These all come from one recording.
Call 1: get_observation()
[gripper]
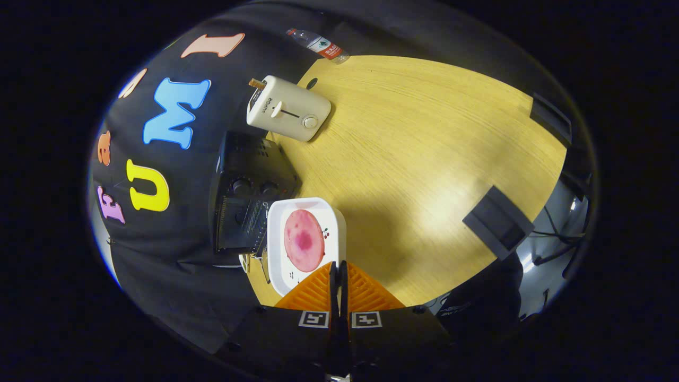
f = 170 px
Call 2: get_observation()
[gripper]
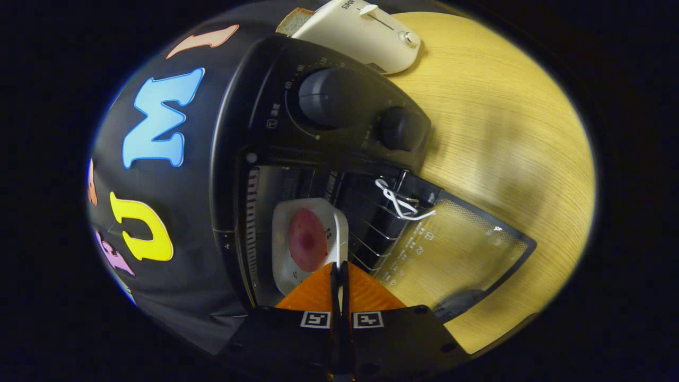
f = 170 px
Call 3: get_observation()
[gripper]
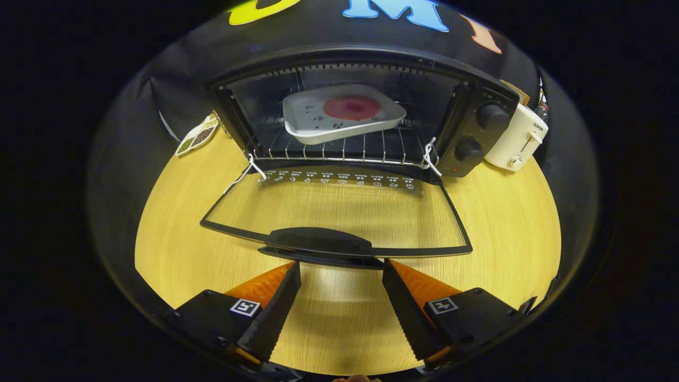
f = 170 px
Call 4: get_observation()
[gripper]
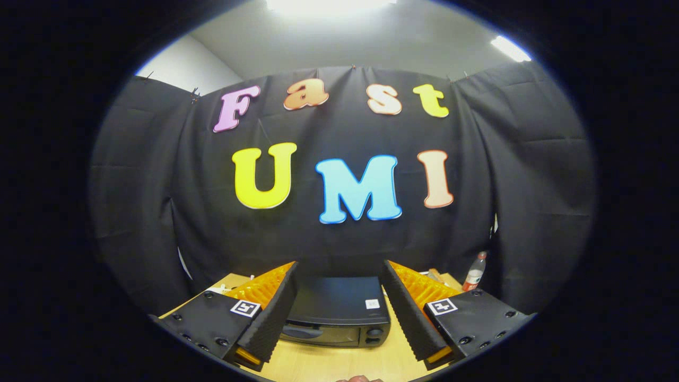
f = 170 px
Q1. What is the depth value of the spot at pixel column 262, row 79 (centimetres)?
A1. 72.1 centimetres

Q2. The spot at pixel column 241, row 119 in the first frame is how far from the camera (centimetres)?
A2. 55.1 centimetres

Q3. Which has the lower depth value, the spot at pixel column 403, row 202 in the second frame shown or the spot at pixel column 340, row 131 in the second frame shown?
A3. the spot at pixel column 340, row 131 in the second frame shown

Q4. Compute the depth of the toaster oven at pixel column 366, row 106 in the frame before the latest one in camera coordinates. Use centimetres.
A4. 21.5 centimetres

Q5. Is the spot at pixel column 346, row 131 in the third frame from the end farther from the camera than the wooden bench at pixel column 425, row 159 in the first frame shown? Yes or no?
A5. no

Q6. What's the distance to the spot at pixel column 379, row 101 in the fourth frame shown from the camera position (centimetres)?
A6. 76.1 centimetres

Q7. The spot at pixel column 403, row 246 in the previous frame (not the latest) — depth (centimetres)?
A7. 17.6 centimetres

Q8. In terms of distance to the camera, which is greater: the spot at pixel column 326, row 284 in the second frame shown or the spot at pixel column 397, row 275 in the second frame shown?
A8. the spot at pixel column 397, row 275 in the second frame shown

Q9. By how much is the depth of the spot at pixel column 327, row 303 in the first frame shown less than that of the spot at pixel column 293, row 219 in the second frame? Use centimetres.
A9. 11.8 centimetres

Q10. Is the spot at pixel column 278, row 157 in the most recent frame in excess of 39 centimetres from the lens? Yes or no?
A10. yes

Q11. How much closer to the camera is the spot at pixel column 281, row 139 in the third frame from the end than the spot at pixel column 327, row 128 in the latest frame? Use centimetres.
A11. 66.6 centimetres

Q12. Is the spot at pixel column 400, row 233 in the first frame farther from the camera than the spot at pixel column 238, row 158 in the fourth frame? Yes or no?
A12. no

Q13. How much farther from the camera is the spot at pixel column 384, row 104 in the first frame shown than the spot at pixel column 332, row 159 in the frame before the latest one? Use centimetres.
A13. 6.9 centimetres

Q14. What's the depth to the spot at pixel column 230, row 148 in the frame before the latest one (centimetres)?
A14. 28.7 centimetres

